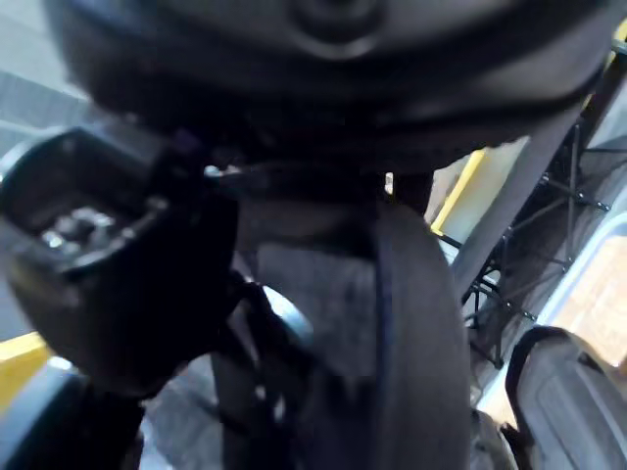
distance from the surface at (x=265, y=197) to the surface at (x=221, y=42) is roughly 4 cm
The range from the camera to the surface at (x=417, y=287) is 8 cm.
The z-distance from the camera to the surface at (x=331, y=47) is 5 cm.
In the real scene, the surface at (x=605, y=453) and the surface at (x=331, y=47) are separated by 39 cm, point to point.
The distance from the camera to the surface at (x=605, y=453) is 25 cm.
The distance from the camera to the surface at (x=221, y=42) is 5 cm.
